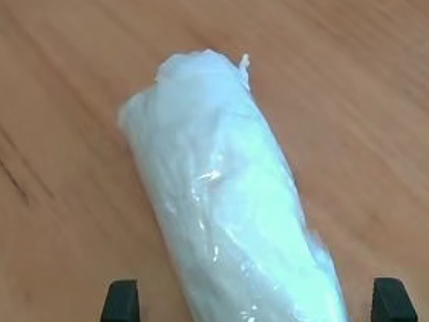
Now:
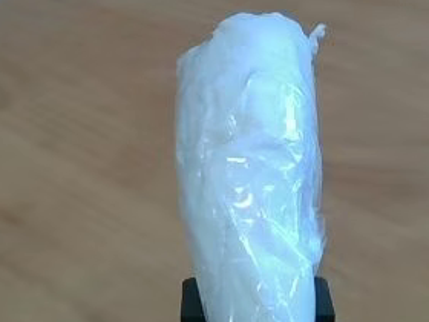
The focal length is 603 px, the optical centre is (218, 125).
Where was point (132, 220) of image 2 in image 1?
[344, 83]
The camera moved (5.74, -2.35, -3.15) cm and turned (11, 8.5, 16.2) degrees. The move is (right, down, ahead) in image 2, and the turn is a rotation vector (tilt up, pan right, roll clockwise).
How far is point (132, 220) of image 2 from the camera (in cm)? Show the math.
In image 1: (344, 83)
Lens distortion: small
Without the rotation = (344, 83) rotated by (-11, -8.5, -16.2) degrees = (254, 177)
Parallax in x = 254 − 132 = 122 px
Pixels from centre = 254 − 218 = 36 px
Depth = (focal length × move right − pixels from centre × move ahead) / parallax = (603 × 5.74 − 36 × (-3.15)) / 122 = (3461.22 − (-113.4)) / 122 = 3574.62 / 122 = 29.3 cm
